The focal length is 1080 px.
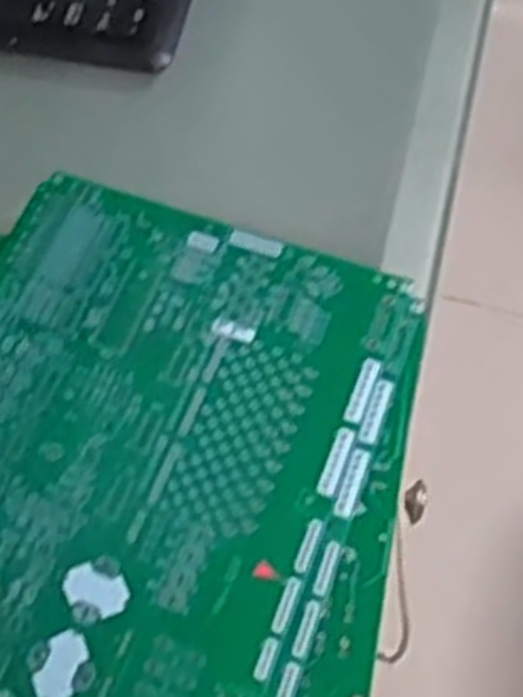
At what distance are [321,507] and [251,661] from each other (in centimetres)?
7.4

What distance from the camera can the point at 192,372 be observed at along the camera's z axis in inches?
20.49

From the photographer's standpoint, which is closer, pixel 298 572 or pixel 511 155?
pixel 298 572

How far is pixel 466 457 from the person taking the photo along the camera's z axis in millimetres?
1328

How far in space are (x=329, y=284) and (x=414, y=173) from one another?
11.8 centimetres

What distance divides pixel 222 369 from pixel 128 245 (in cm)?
8.6

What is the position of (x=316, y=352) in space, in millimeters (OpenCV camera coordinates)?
(26, 2, 524)

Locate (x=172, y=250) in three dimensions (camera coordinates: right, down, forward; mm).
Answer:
(-46, -50, 551)

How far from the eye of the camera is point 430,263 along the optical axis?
0.587m

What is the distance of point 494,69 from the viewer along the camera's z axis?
61.58 inches

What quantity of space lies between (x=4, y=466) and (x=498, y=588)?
91.6 cm

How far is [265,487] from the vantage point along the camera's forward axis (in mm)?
492

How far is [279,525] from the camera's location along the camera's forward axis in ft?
1.591

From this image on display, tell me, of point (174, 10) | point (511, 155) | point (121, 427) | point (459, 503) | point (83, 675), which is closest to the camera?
point (83, 675)

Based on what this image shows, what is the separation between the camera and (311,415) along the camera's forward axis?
1.672ft

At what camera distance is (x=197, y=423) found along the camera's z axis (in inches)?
19.96

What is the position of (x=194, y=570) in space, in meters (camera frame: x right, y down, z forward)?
(-0.029, 0.096, 0.476)

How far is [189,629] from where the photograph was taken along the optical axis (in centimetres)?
46.5

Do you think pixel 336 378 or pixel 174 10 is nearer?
pixel 336 378

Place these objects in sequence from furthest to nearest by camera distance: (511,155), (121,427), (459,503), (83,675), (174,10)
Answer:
1. (511,155)
2. (459,503)
3. (174,10)
4. (121,427)
5. (83,675)

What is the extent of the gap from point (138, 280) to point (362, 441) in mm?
137

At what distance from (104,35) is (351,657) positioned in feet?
1.236

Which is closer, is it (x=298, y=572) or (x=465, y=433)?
(x=298, y=572)
